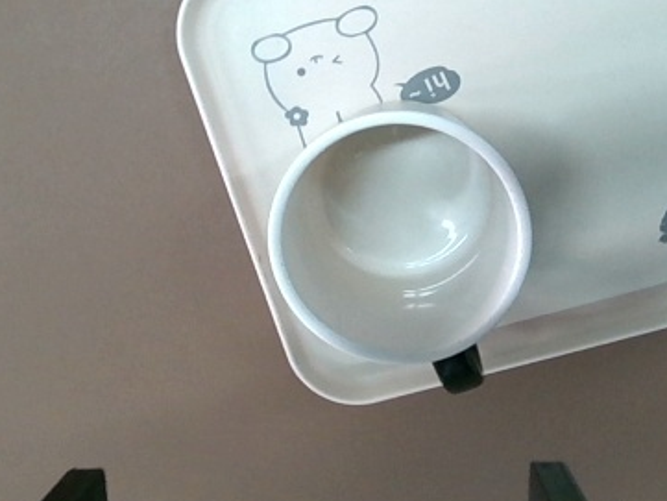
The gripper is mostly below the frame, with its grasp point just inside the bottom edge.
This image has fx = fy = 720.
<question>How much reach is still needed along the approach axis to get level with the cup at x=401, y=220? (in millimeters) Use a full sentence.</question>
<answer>Only counting the approach direction, the cup at x=401, y=220 is forward of the fingertip plane by 183 mm.</answer>
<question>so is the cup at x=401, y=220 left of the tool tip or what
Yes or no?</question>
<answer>No</answer>
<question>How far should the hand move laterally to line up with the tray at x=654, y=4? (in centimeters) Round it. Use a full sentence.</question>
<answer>The lateral shift required before the jaws line up with the tray at x=654, y=4 is 14 cm to the right.</answer>
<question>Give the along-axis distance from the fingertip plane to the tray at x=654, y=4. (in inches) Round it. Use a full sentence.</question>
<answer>Looking down the gripper's axis, the fingertips are behind the tray at x=654, y=4 by 6 in.</answer>
